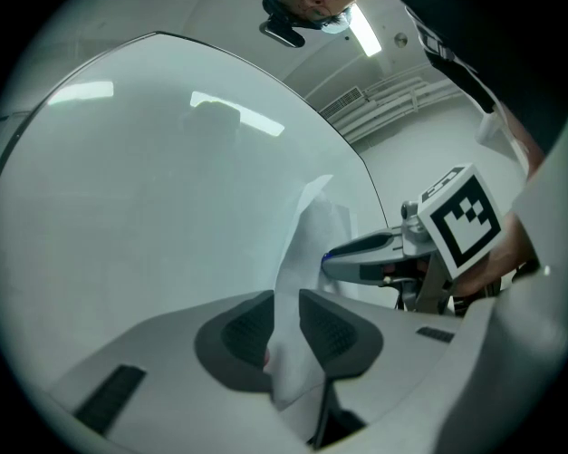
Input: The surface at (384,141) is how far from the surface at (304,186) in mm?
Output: 3071
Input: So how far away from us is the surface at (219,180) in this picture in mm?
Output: 123
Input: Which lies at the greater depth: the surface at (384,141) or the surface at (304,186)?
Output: surface at (384,141)
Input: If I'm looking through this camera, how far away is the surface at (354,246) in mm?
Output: 166
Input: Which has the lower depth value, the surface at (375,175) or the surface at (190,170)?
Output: surface at (190,170)
